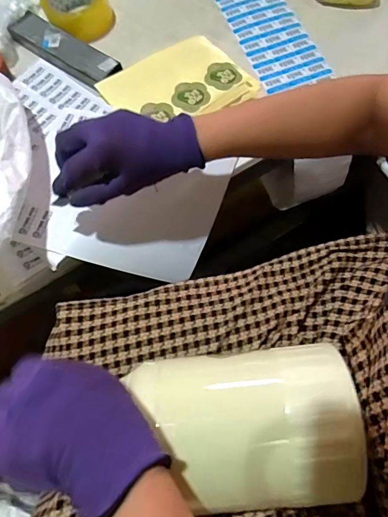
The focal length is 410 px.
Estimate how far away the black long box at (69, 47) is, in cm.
63.3
